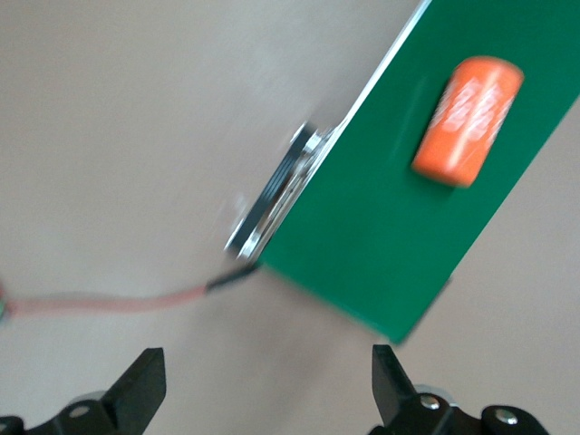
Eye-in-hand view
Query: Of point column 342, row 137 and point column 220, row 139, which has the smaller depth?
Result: Point column 342, row 137 is closer to the camera.
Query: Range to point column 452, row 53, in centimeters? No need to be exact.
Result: It's 27 cm away.
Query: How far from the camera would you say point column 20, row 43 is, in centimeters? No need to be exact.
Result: Approximately 31 cm.
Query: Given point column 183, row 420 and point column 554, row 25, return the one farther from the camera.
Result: Point column 183, row 420 is more distant.
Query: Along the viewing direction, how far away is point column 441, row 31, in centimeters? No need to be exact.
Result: 27 cm from the camera.
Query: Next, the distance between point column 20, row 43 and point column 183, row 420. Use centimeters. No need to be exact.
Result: Just about 40 cm.
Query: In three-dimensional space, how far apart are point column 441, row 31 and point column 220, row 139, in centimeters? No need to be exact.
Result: 21 cm
